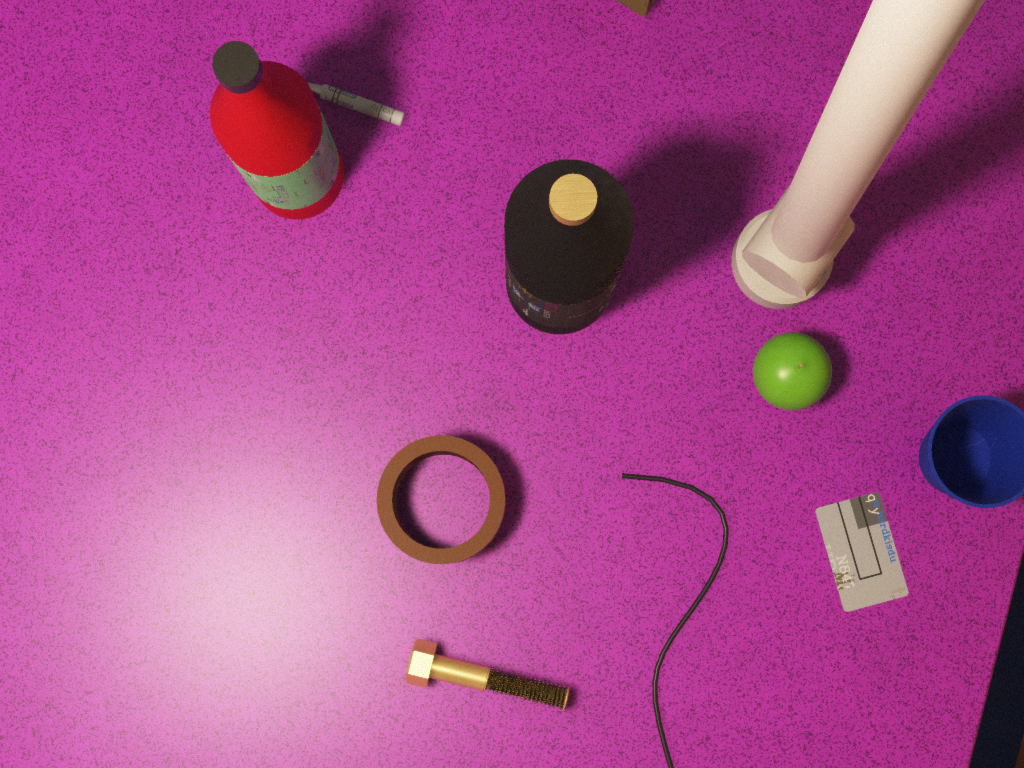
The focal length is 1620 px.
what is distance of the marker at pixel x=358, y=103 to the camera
1.33 metres
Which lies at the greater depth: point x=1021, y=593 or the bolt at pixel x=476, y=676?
point x=1021, y=593
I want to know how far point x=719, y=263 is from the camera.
1.33 metres
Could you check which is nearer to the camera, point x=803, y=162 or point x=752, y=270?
point x=803, y=162
